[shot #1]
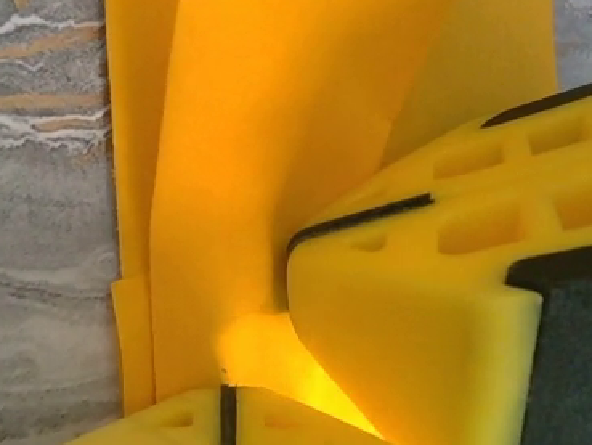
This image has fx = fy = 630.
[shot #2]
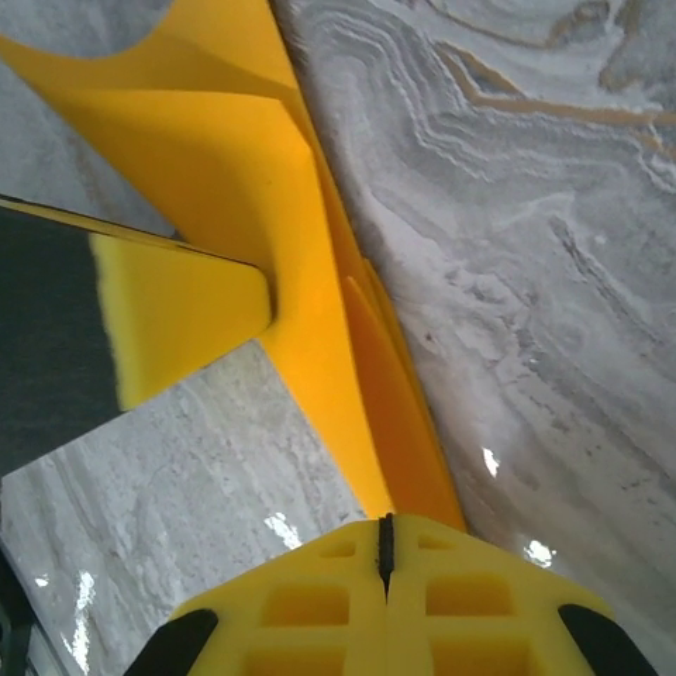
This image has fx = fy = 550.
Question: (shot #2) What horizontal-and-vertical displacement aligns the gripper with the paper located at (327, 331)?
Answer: 0.5 inches left, 0.8 inches up

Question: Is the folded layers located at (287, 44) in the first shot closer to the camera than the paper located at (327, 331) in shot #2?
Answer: Yes

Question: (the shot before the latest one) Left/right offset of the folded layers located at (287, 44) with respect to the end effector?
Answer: 0.3 inches right

